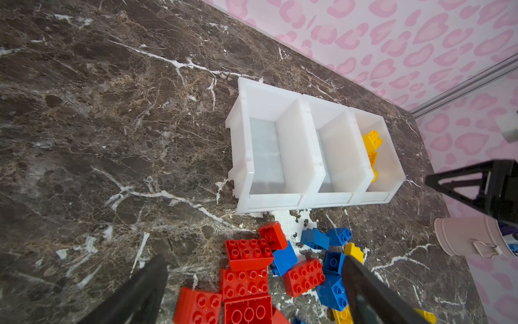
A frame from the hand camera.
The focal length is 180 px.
### How big is the sideways gap from the hand to the blue lego at (313, 239), and which way? Give it in cm.
right: 9.6 centimetres

### On which side, left or right, of the fingers is the blue brick at (330, 290)?
right

### In the gripper's camera frame: up or down to point at the blue brick at (330, 290)?
down

### Before grasping the yellow brick at (355, 250), should you move the gripper right? Answer yes or no.
yes

### Tell me whether the jaws would still fall short of the blue brick at (330, 290) once pushed 20 centimetres along their axis. Answer yes or no.
no

### how far is the yellow brick at (355, 250) in front of gripper along the direction its pointing
Give it in cm.
16.8 centimetres

